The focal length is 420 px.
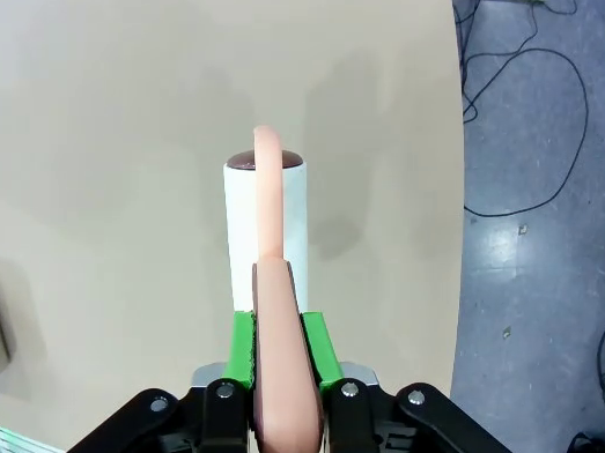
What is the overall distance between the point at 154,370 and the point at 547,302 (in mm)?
1224

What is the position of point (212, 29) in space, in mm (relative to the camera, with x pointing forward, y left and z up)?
(309, 72, 160)

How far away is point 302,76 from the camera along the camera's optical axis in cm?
30.6

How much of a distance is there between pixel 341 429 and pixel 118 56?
1.150ft

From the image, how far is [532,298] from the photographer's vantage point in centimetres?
117.8

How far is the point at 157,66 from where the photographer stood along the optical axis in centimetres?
32.3

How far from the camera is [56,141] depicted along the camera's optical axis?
0.353m

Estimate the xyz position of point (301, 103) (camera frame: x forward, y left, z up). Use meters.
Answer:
(0.311, 0.001, 0.094)

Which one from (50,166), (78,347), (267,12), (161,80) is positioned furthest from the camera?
(78,347)

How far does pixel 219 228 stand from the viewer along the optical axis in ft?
1.120

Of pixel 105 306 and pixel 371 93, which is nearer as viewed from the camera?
pixel 371 93

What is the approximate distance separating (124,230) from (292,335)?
0.888 ft

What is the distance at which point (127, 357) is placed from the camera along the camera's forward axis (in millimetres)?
386

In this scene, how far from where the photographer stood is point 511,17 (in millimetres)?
1025

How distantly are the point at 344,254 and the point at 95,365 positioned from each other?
294 millimetres

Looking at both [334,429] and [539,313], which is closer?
[334,429]

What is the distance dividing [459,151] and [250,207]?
17.8 centimetres

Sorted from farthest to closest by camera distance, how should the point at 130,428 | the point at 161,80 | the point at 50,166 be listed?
the point at 50,166
the point at 161,80
the point at 130,428

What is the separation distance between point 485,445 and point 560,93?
1283 millimetres

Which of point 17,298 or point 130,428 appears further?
point 17,298

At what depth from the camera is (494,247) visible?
1171 mm

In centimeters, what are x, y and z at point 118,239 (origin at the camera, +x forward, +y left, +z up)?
(36.1, 16.9, -1.2)

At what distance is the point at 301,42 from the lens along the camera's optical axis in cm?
30.1
